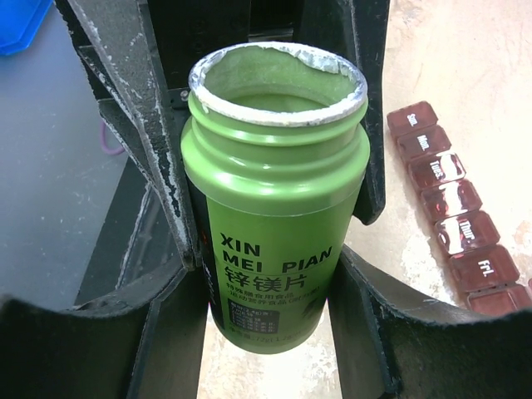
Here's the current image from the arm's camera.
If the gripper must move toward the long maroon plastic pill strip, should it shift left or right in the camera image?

right

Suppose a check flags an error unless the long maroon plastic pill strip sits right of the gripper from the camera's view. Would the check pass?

yes

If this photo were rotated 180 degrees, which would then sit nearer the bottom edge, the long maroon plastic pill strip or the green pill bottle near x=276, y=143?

the green pill bottle

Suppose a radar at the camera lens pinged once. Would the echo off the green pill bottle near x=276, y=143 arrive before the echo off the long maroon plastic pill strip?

yes

